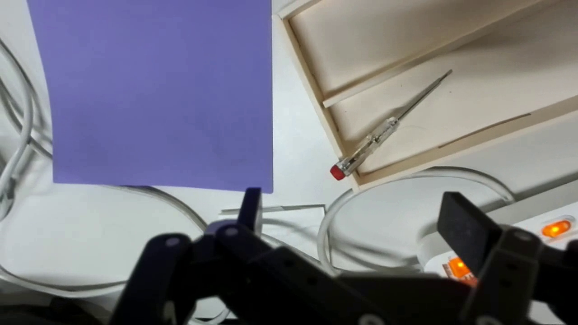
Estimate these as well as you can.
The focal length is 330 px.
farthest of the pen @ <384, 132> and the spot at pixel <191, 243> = The pen @ <384, 132>
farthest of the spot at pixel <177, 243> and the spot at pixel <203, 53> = The spot at pixel <203, 53>
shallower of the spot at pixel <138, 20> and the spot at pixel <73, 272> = The spot at pixel <138, 20>
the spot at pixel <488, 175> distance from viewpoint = 0.321 m
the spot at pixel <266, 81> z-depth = 0.331 m
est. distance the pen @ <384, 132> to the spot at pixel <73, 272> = 0.470 m
